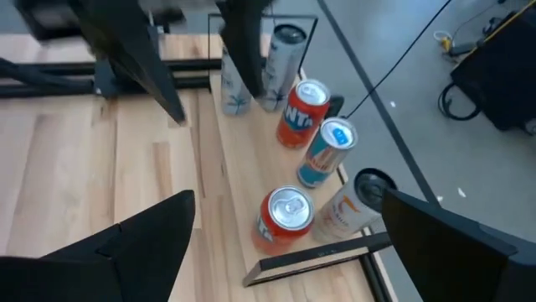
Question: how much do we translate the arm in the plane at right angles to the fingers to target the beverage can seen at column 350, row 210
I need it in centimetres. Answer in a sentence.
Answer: Lining the jaws up with the beverage can seen at column 350, row 210 requires a translation of 8.8 cm right and 12.0 cm down.

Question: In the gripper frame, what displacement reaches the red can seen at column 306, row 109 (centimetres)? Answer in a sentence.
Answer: Move the gripper 5.0 cm right, 2.9 cm down and 31.2 cm forward.

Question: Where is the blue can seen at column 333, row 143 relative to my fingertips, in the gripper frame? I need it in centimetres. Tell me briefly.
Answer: Shift 7.9 cm right, 6.0 cm down and 24.7 cm forward.

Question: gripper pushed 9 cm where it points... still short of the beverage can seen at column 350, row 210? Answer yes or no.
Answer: yes

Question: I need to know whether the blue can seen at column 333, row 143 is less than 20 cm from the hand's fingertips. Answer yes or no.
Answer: no

